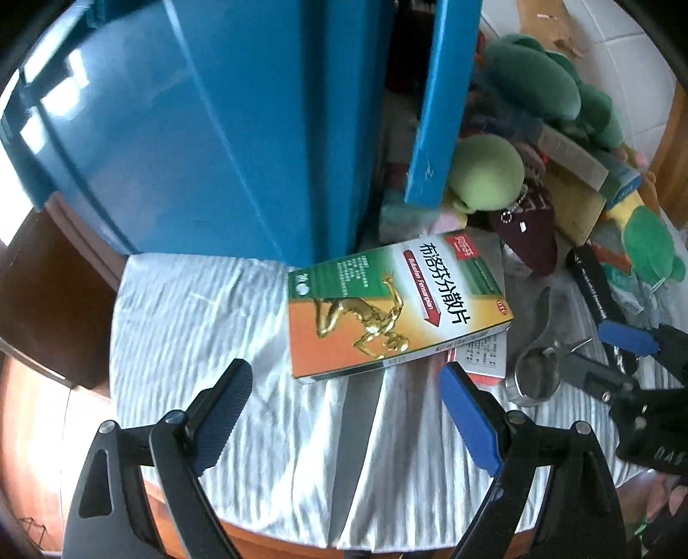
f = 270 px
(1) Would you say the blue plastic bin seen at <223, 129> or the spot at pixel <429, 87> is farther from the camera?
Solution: the blue plastic bin seen at <223, 129>
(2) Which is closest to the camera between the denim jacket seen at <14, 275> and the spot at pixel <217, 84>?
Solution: no denim jacket visible
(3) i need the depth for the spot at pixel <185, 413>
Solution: 69 mm
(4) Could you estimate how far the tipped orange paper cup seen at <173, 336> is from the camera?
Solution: no tipped orange paper cup visible
